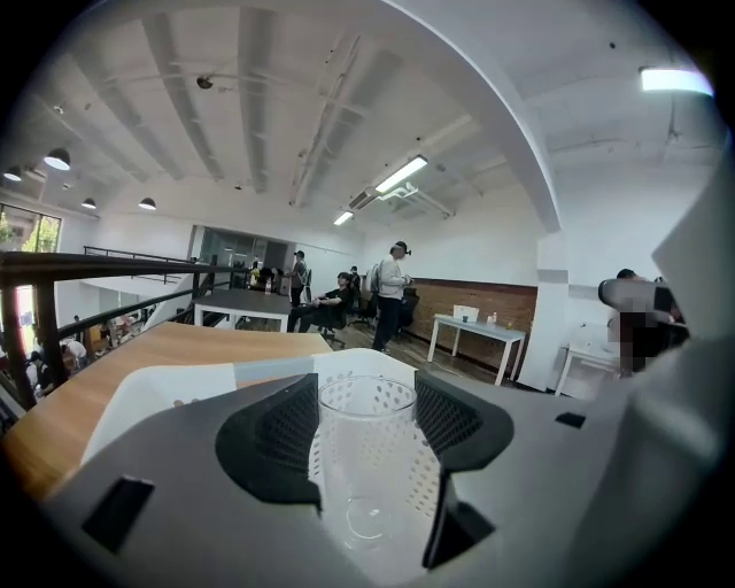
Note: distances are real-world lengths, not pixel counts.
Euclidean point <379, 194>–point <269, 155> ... 273 centimetres
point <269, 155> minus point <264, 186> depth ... -143 centimetres
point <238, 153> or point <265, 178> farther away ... point <265, 178>
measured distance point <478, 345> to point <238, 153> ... 655 centimetres
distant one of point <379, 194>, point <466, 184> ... point <379, 194>
